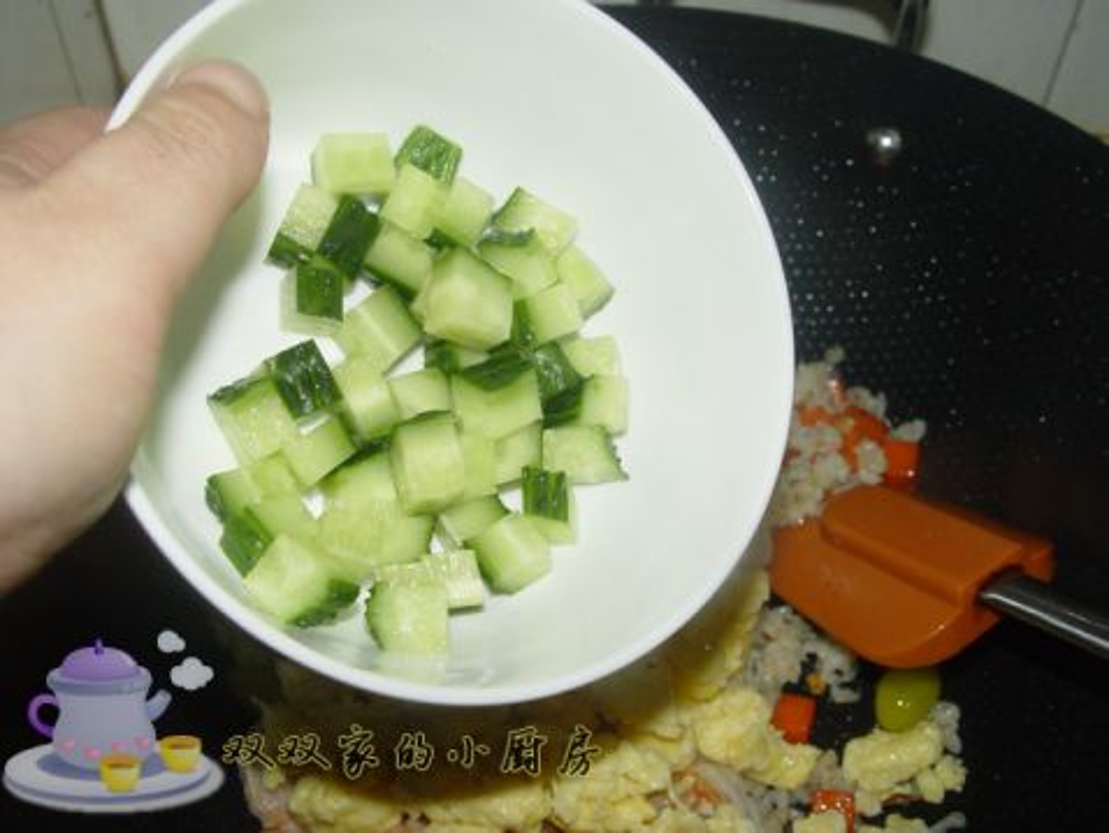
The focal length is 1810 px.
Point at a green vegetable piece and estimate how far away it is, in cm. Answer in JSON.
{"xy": [349, 235], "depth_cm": 32.9}
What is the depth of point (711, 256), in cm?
33.1
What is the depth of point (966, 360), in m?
0.44
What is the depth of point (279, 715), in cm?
41.7
